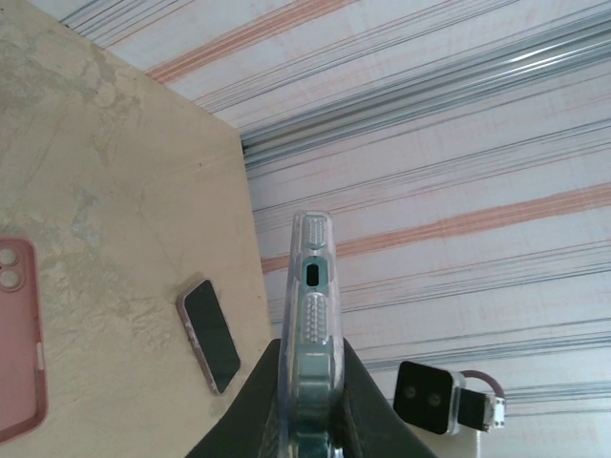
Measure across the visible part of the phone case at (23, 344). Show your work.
Real span ≈ 15.0 cm
Endpoints: (23, 239), (23, 433)
Span in pixels = 433 − 239 = 194 px
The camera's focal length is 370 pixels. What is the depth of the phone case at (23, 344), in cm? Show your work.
Distance = focal length × real span / span in pixels = 370 × 15.0 / 194 = 28.6 cm
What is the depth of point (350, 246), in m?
0.729
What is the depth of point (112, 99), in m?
0.440
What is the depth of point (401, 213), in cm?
70.1
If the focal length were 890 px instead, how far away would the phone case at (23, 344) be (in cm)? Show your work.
Distance = focal length × real span / span in pixels = 890 × 15.0 / 194 = 68.8 cm
